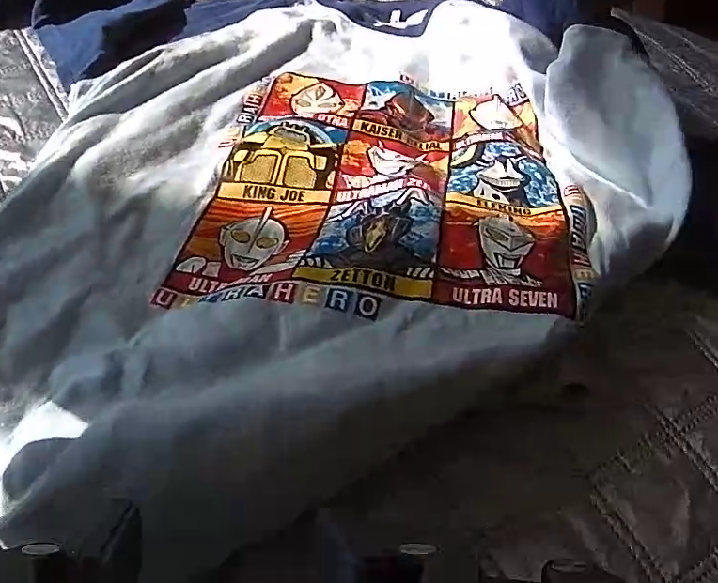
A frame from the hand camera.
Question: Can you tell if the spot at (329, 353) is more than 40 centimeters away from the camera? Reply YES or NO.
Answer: NO

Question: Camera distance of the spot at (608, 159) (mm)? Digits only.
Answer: 343

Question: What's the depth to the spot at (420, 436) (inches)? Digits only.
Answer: 9.5

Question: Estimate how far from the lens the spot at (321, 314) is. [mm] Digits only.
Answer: 254

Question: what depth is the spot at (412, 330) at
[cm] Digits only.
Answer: 25.1

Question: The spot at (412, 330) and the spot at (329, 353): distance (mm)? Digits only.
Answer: 32

